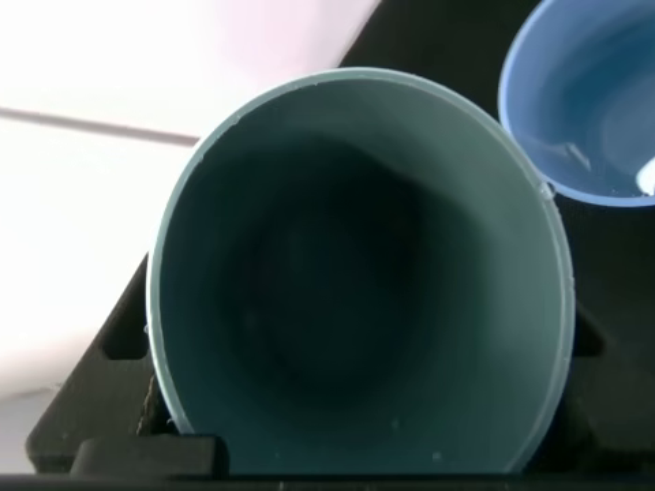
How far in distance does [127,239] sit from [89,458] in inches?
14.62

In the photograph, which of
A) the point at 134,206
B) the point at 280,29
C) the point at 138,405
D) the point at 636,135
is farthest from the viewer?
the point at 134,206

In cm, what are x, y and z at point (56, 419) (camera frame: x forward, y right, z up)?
(6.7, -4.3, -2.8)

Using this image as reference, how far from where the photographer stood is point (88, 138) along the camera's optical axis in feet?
0.983

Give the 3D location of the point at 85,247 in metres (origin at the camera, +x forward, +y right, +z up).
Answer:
(0.381, -0.219, -0.002)

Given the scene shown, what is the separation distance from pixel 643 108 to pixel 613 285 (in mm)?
83

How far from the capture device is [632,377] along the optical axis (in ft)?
0.262

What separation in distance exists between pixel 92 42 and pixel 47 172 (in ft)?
0.354

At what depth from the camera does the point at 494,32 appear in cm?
25.2

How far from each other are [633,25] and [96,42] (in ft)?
0.916

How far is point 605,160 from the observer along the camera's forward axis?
8.75 inches

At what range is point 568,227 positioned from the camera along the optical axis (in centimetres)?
23.3

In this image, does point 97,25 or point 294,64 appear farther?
point 294,64

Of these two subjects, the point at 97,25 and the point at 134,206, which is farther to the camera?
the point at 134,206

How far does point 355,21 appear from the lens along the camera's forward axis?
0.315 m

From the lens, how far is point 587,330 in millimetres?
89

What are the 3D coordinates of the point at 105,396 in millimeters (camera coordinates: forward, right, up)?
(71, -37, -25)

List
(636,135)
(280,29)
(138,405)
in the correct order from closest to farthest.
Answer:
(138,405) < (636,135) < (280,29)

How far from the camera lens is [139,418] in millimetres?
68

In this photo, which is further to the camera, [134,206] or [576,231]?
[134,206]

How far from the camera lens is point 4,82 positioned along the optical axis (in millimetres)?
245

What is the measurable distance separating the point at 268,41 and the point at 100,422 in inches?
11.59

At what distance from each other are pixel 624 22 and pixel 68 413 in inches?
9.85
